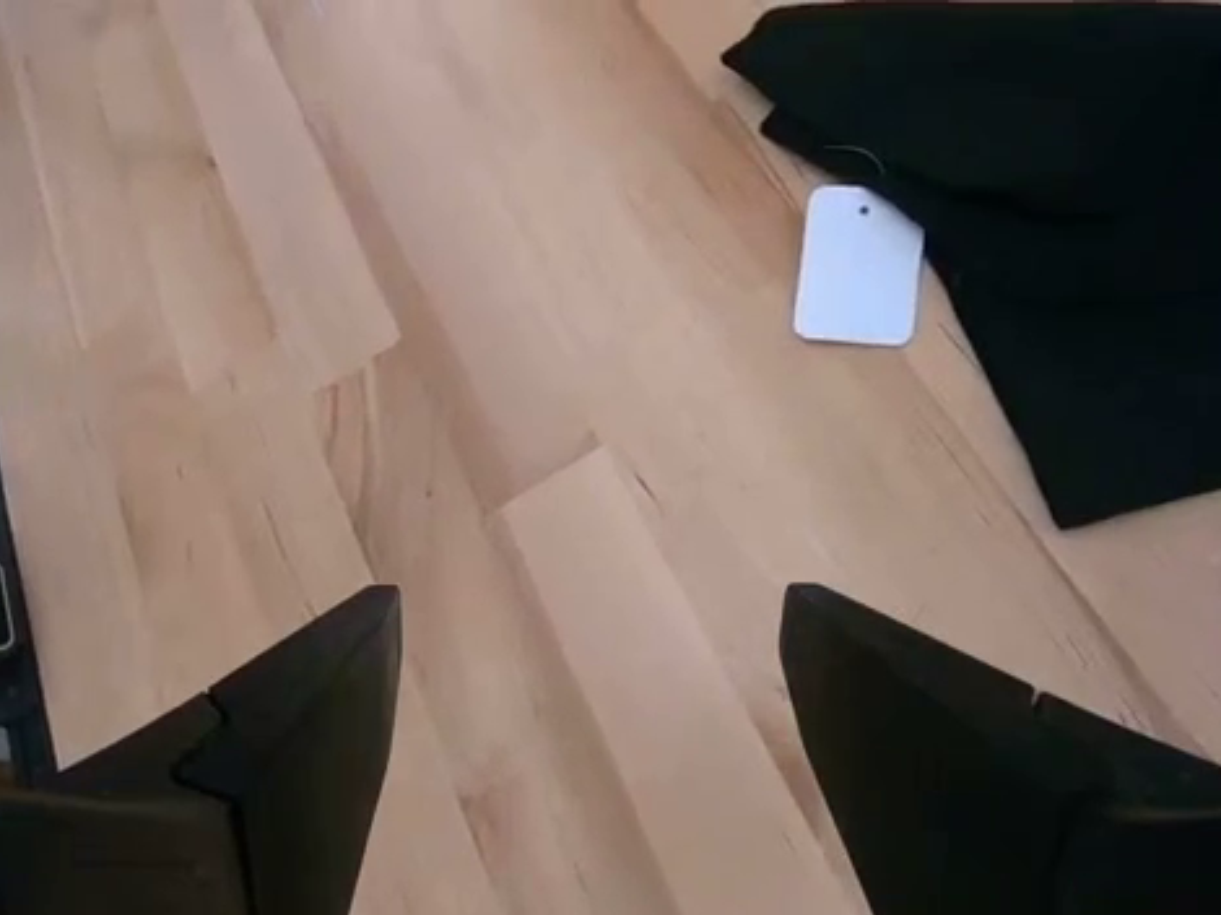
What width must the gripper clear to close on the small white tag (centimeters)? No need to be exact. Write numbers in words.
four centimetres
Depth to the small white tag, please. I need it in centimeters. No need to be exact. Write numbers in words.
twenty-seven centimetres
